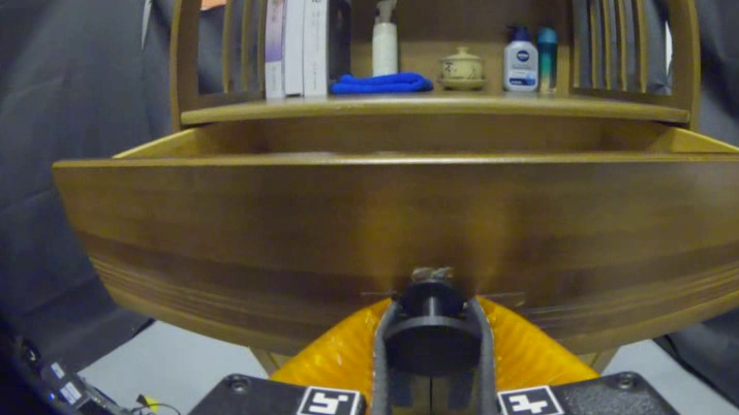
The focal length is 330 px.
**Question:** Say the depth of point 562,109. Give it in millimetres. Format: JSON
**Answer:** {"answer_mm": 231}

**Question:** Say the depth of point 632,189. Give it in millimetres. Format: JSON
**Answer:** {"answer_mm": 115}

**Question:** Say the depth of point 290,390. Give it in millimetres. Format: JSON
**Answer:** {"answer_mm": 77}

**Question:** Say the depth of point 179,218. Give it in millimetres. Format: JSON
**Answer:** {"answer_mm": 161}

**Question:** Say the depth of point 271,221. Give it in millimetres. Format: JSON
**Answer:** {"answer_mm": 150}

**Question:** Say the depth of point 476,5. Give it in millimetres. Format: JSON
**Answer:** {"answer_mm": 475}

